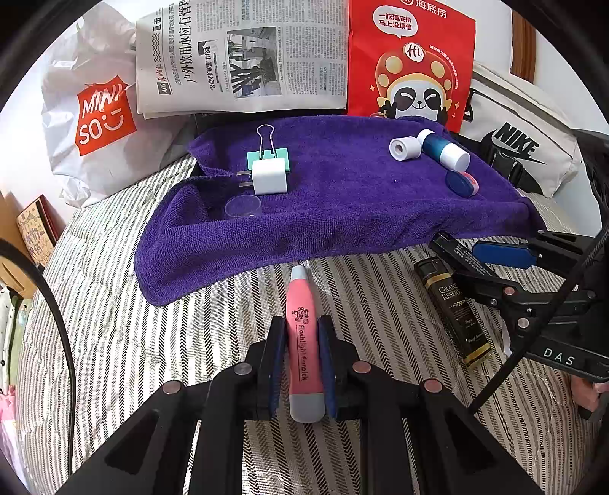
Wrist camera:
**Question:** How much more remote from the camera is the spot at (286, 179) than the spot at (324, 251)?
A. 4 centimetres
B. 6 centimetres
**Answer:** A.

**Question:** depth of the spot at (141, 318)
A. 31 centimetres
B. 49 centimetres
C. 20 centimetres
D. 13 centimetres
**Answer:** D.

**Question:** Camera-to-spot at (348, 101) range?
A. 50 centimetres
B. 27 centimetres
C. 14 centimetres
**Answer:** B.

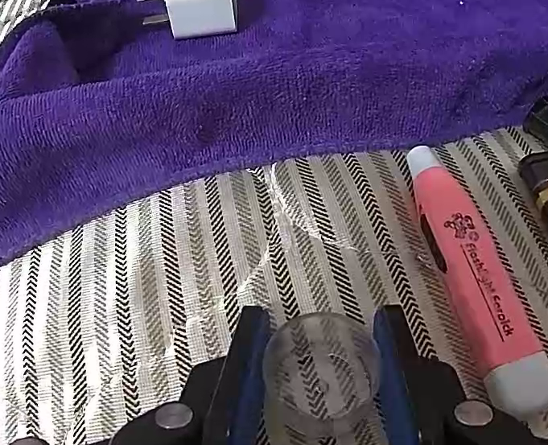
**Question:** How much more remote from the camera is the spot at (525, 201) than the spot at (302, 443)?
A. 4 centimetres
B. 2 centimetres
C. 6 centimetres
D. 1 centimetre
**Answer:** A.

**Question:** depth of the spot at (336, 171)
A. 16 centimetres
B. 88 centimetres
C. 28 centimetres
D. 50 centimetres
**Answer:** A.

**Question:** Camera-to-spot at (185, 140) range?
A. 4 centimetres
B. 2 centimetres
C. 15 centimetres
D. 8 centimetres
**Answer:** C.

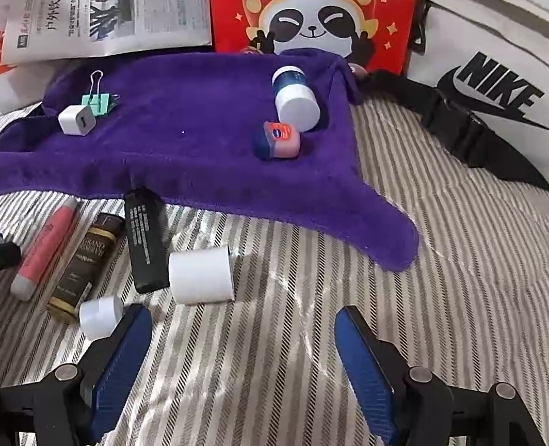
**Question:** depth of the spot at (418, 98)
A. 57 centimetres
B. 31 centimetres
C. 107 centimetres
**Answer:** B.

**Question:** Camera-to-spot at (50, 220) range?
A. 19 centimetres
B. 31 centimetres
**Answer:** A.

